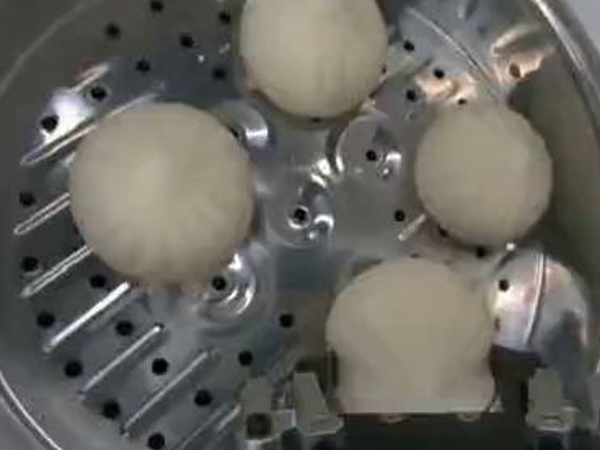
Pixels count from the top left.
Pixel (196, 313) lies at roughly 25.0 centimeters from the camera.
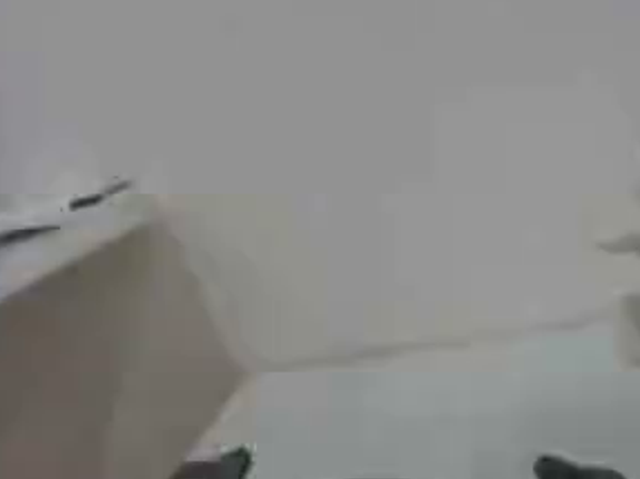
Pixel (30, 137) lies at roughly 83.0 centimeters from the camera.
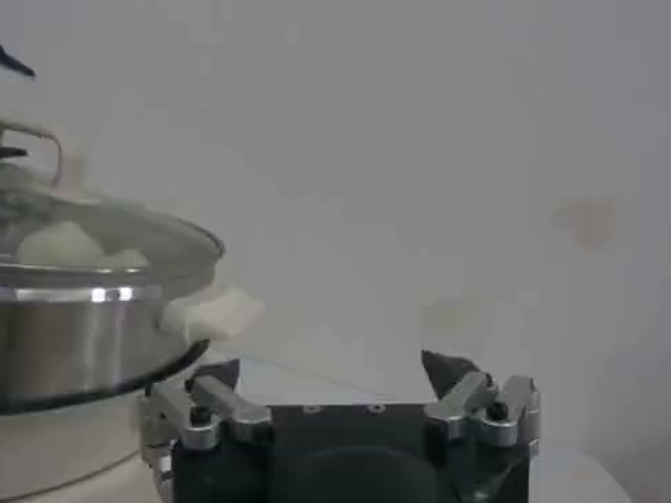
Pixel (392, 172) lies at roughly 61.6 centimeters from the camera.
